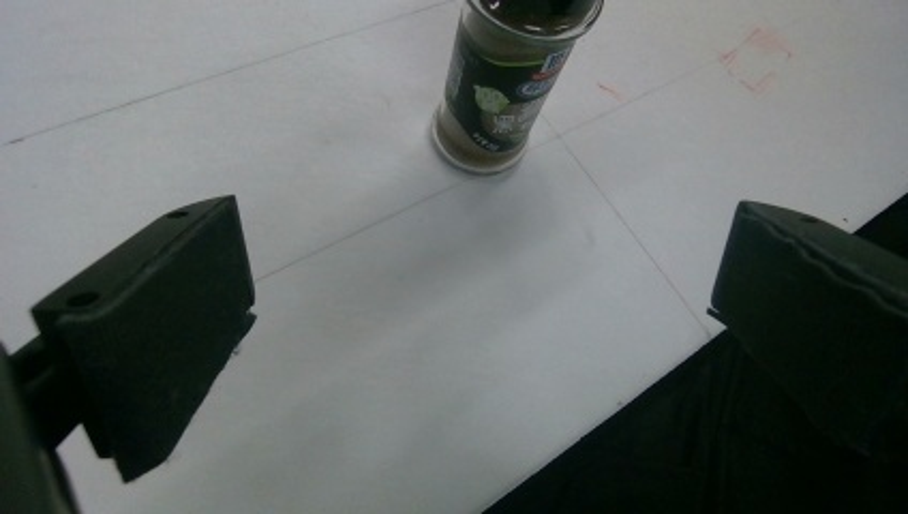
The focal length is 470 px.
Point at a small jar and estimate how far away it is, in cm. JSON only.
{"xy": [519, 35], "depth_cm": 12.9}
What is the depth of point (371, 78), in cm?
20.8
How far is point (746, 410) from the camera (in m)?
0.177
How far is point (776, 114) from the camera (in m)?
0.239
